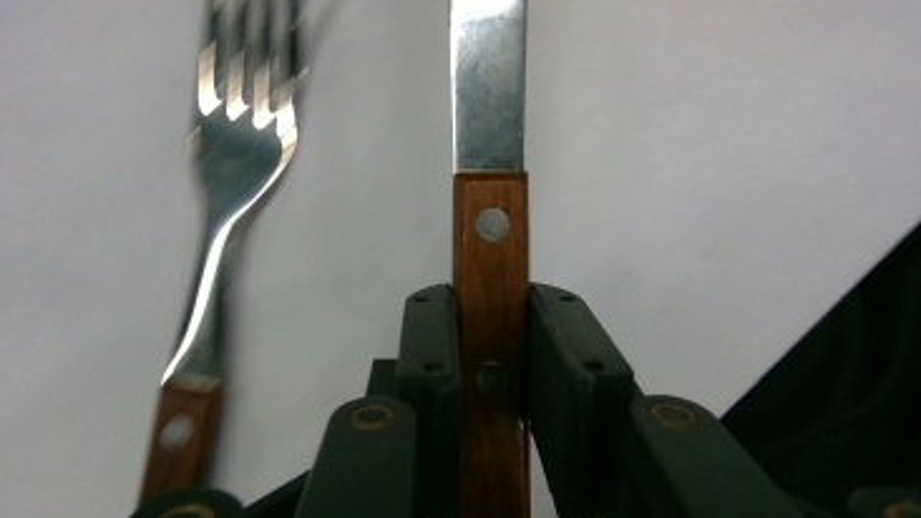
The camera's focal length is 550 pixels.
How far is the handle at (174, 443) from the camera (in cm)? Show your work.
Actual size ~ 1.4 cm
Edges: (151, 439), (210, 451)
Apparent size = sqrt((210 - 151)**2 + (451 - 439)**2) = 60 px
Distance from the camera = focal length * actual size / apparent size = 550 * 1.4 / 60 = 12.8 cm
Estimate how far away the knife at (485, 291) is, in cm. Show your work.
Actual size ~ 1.2 cm
Edges: (454, 291), (527, 291)
Apparent size = 527 - 454 = 73 px
Distance from the camera = focal length * actual size / apparent size = 550 * 1.2 / 73 = 9.0 cm
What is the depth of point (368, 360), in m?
0.134
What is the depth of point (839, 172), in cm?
14.7
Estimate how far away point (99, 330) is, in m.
0.128
